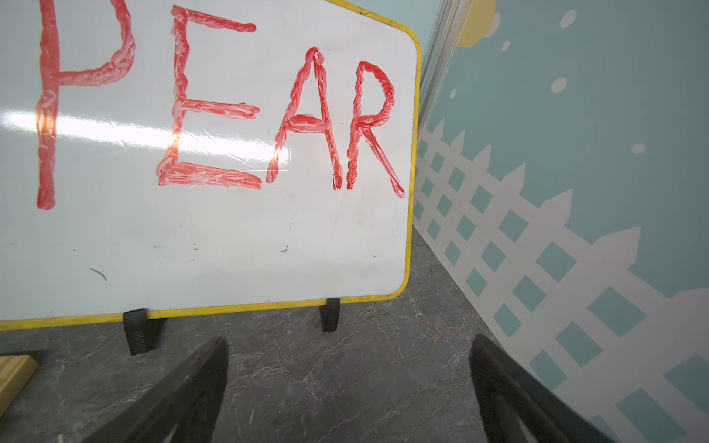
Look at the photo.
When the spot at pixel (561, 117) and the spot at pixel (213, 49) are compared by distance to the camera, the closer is the spot at pixel (213, 49).
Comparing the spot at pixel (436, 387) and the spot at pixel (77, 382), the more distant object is the spot at pixel (436, 387).
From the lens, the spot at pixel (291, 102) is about 23.1 centimetres away.
